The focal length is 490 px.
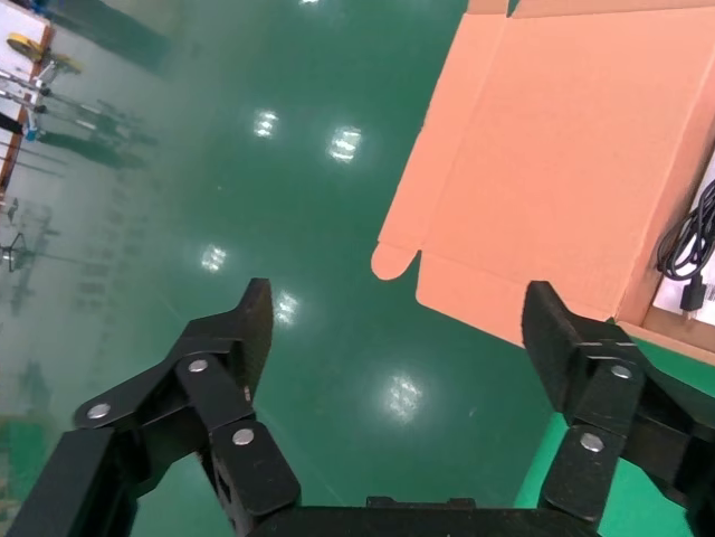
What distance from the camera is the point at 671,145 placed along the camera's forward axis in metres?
0.334

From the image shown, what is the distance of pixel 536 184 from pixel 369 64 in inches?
12.51

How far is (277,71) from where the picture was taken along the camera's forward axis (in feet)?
2.580

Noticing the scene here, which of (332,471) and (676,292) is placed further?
(332,471)

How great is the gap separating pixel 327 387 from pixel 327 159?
0.974 ft

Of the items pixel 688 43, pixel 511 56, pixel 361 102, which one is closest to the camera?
pixel 688 43

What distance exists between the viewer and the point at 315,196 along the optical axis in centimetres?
66.0

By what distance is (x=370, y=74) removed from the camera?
0.618 metres

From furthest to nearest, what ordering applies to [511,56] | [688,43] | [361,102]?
1. [361,102]
2. [511,56]
3. [688,43]

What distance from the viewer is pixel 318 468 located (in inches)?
22.62

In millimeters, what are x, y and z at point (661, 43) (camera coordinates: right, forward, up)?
(227, 355, 168)

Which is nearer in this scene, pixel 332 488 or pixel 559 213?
pixel 559 213

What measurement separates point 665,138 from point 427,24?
1.054 ft

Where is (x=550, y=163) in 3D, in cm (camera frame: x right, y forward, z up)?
(16.1, 40.1, 8.7)

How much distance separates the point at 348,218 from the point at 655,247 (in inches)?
13.74

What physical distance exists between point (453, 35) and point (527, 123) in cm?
17.1

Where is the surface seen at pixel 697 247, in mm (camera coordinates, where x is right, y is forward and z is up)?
(237, 330, 14)

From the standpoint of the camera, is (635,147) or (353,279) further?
(353,279)

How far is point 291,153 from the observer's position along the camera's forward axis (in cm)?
71.6

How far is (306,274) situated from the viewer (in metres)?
0.644

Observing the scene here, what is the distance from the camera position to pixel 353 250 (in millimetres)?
588

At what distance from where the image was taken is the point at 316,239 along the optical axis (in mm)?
645

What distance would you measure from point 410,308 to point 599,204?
215mm
